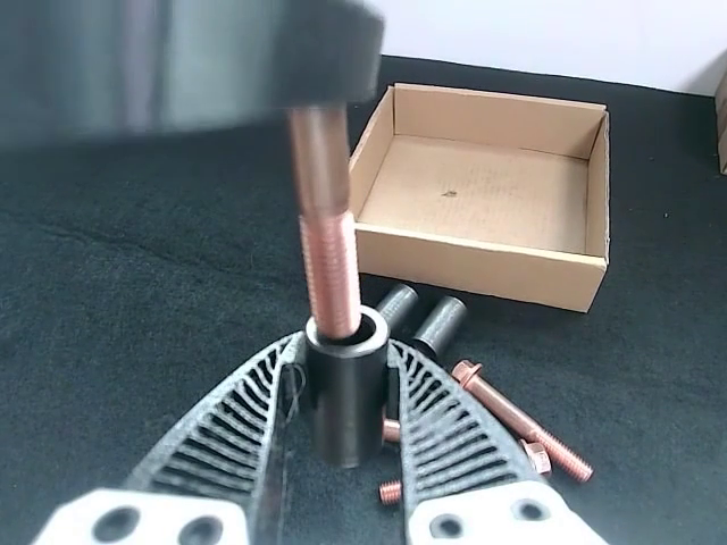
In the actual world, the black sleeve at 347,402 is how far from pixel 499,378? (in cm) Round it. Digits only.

18

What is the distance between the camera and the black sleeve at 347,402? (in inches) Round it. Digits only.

5

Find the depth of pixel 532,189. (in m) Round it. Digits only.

0.36

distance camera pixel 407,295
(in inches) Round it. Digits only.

12

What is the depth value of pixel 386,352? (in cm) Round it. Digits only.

12

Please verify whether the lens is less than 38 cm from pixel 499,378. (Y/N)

Y

